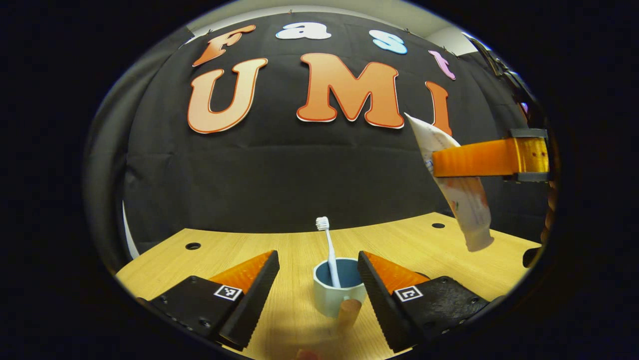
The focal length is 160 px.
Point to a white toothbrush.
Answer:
[329,250]

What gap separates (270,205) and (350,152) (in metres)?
0.340

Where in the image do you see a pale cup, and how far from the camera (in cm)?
(329, 295), 15.4 cm

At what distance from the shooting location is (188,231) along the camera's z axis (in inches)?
18.66

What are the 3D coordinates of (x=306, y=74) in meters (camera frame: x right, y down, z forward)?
(-0.041, -0.422, 0.426)

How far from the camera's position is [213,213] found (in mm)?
498

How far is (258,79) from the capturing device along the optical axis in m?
0.403

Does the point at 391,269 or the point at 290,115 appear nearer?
the point at 391,269

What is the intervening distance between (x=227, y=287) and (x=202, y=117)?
1.932ft

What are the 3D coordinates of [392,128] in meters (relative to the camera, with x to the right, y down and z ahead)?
(0.280, -0.236, 0.528)

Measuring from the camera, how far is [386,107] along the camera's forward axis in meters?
0.498

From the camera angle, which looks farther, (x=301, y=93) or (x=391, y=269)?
(x=301, y=93)

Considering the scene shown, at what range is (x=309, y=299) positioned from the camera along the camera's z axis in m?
0.229

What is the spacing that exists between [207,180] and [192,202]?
0.137 m

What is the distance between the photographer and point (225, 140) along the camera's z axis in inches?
17.44

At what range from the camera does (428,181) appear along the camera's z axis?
2.048ft

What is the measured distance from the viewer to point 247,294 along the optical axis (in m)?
0.065

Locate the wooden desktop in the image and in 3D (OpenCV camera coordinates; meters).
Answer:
(249, 240), at (-0.237, 0.225, 0.485)

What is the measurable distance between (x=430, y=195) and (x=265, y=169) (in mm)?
753

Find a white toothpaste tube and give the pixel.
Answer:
(464, 195)

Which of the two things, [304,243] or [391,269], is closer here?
[391,269]
